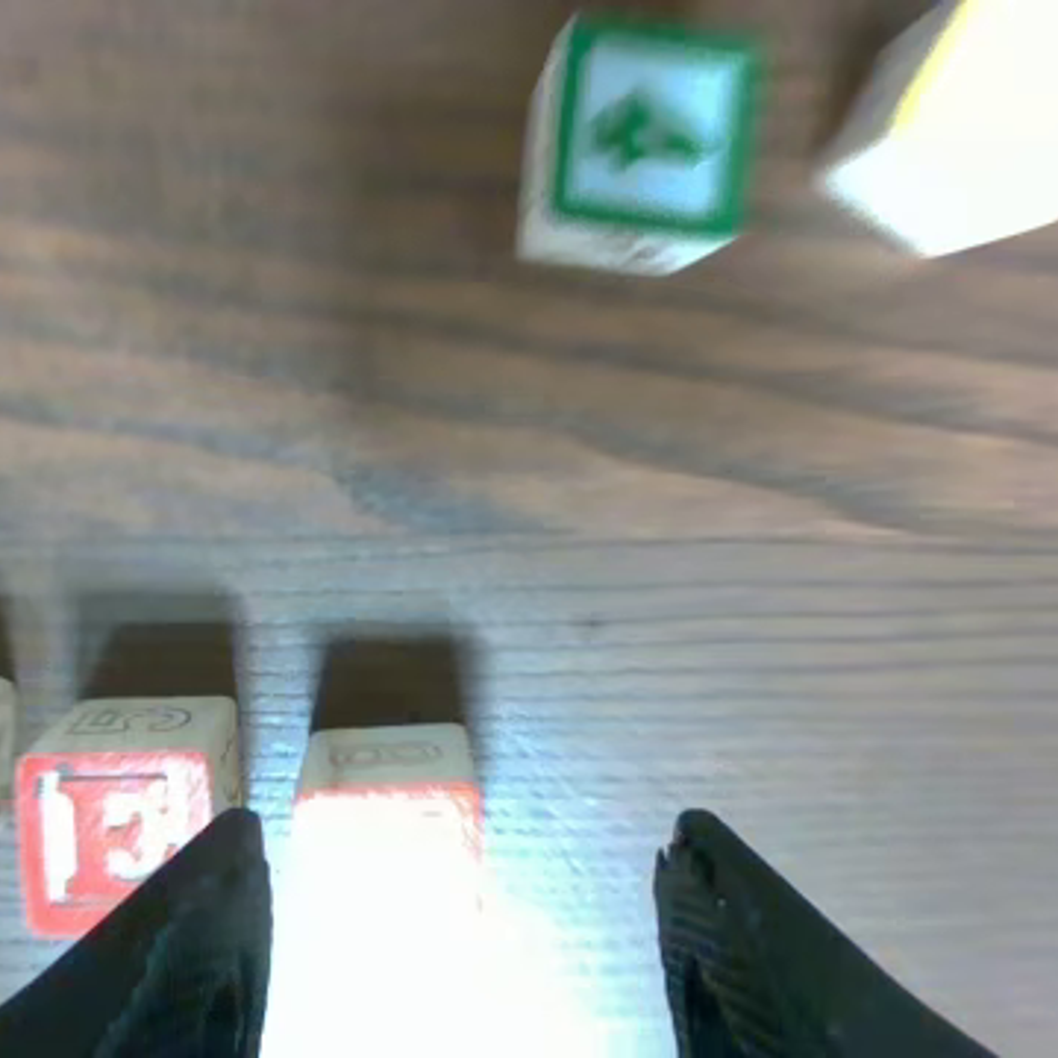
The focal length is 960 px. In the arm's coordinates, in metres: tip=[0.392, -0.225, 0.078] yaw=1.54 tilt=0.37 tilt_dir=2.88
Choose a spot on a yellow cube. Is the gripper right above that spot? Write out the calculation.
Yellow cube: at (1015, 83)
Where the gripper would land: (411, 663)
Offset right in the picture ≈ 0.091 m
Offset up in the picture ≈ 0.098 m
Picture right, in the arm's axes = (cos(yaw), sin(yaw)) = (cos(1.54), sin(1.54)) = (0.031, 1.000)
Picture up, in the arm's axes = (-sin(yaw), cos(yaw)) = (-1.000, 0.031)
Move = offset right × picture right + offset up × picture up = 0.091 × (0.031, 1.000) + 0.098 × (-1.000, 0.031) = (-0.095, 0.094) m
Goal = tip + move = (0.392, -0.225) + (-0.095, 0.094) = (0.297, -0.131) m
Length of the move = √((-0.095)² + 0.094²) = 0.134 m
Lined up (within 0.02 m)? 0.134 ≥ 0.02, so no
